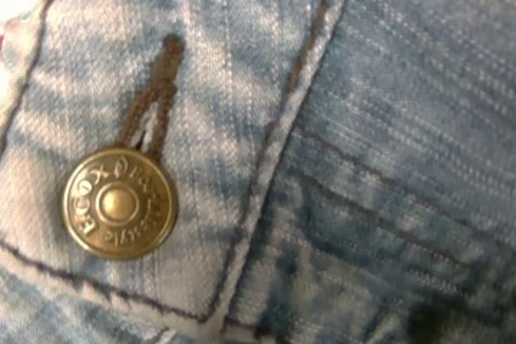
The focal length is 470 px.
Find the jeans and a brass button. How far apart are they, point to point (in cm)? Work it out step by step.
Jeans: pixel (414, 250), depth ≈ 9.3 cm
Brass button: pixel (121, 192), depth ≈ 8.7 cm
Offset across the image ≈ 5.9 cm
Depth offset = 9.3 - 8.7 = 0.6 cm
Distance = sqrt(offset across the image^2 + depth offset^2) = sqrt(5.9^2 + 0.6^2) = 5.9 cm
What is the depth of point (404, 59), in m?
0.087
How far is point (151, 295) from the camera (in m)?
0.091
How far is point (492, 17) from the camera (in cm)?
8.5
